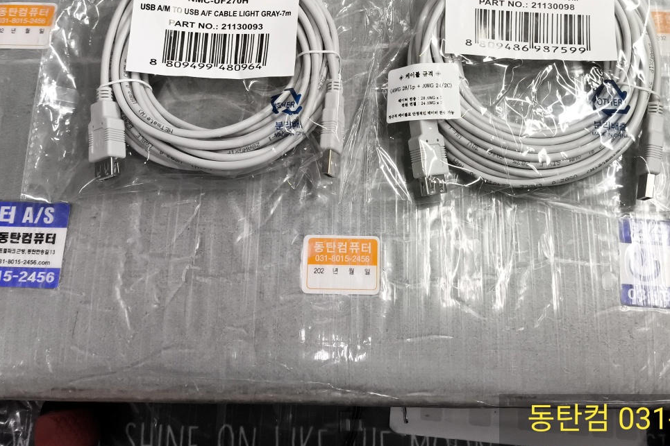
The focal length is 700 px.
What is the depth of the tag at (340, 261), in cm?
36.7
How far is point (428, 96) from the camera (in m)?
0.378
